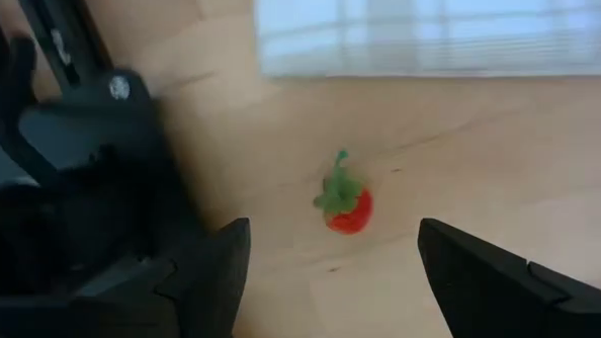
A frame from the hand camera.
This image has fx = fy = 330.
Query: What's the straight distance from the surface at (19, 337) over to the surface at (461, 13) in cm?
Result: approx. 18.3 cm
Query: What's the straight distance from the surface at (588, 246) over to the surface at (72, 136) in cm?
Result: approx. 29.9 cm
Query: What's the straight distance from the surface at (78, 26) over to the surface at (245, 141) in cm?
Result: approx. 10.7 cm
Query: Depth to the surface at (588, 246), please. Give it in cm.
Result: approx. 19.1 cm
